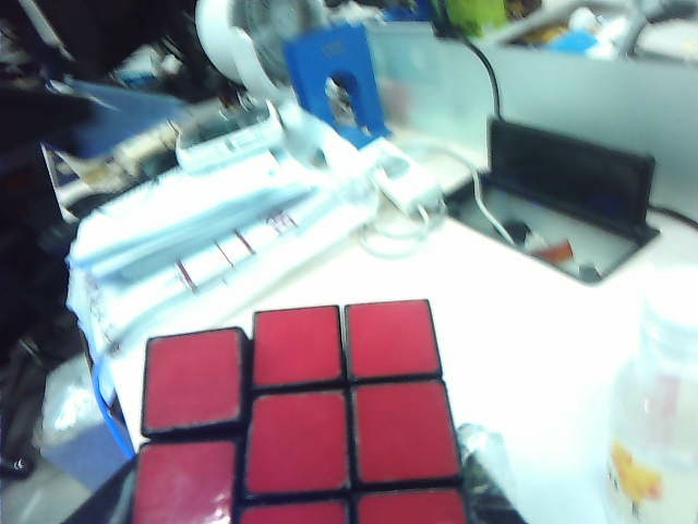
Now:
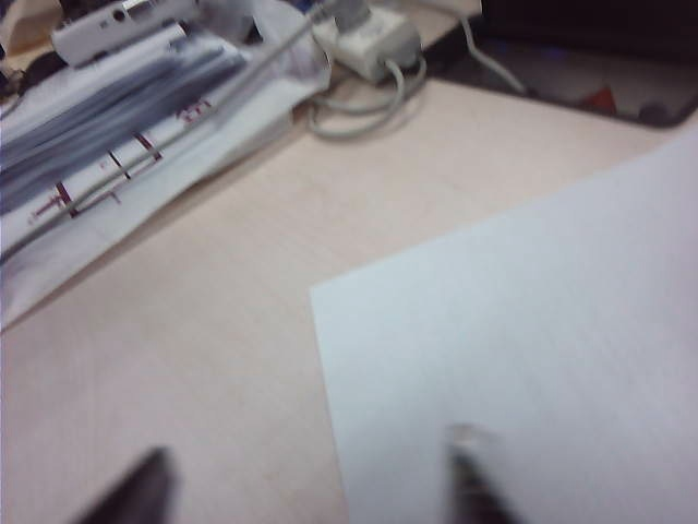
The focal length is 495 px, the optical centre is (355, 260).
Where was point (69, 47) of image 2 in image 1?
[190, 163]
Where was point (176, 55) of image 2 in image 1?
[271, 181]
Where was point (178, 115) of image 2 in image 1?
[267, 221]
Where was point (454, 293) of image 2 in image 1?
[449, 377]
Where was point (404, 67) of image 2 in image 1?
[429, 209]
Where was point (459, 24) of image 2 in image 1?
[471, 180]
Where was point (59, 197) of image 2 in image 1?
[181, 274]
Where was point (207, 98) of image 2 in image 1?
[290, 214]
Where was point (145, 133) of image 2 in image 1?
[242, 232]
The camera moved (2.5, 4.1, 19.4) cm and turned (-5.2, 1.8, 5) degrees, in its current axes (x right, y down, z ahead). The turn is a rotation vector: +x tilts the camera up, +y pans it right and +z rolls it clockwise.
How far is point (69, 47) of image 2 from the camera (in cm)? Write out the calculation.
Same point in image 1: (190, 163)
Lens distortion: small
Without the rotation = (190, 163) rotated by (5.2, -1.8, -5) degrees = (159, 130)
Parallax in x = 159 - 69 = 90 px
Pixels from centre = 159 - 355 = -196 px
Depth = (focal length * move right - pixels from centre * move ahead) / parallax = (495 * 2.5 - (-196) * 19.4) / 90 = (1237.5 - (-3802.4)) / 90 = 5039.9 / 90 = 56.0 cm
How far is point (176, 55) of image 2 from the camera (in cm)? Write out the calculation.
Same point in image 1: (271, 181)
Lens distortion: small
Without the rotation = (271, 181) rotated by (5.2, -1.8, -5) degrees = (244, 142)
Parallax in y = 142 - 55 = 87 px
Pixels from centre = 142 - 260 = -118 px
Depth = (focal length * move down - pixels from centre * move ahead) / parallax = (495 * 4.1 - (-118) * 19.4) / 87 = (2029.5 - (-2289.2)) / 87 = 4318.7 / 87 = 49.6 cm
